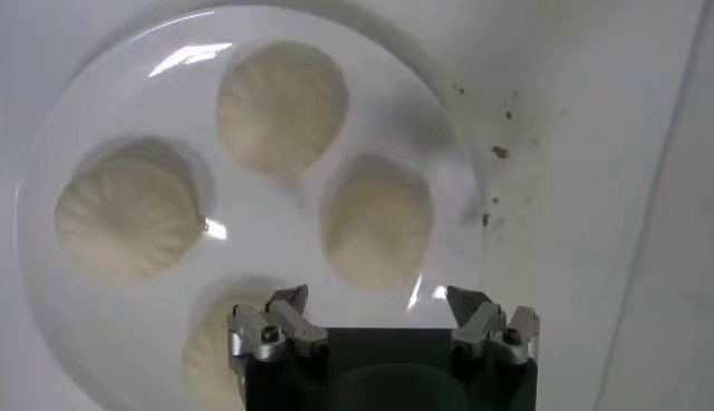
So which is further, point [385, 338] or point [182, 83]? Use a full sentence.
Out of point [385, 338] and point [182, 83], the one further from the camera is point [182, 83].
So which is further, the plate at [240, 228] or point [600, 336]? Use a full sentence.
Out of the plate at [240, 228] and point [600, 336], the one further from the camera is point [600, 336].
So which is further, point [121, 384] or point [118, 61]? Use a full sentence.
Out of point [121, 384] and point [118, 61], the one further from the camera is point [121, 384].
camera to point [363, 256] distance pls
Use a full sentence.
Point [363, 256] has a depth from the camera of 285 millimetres.
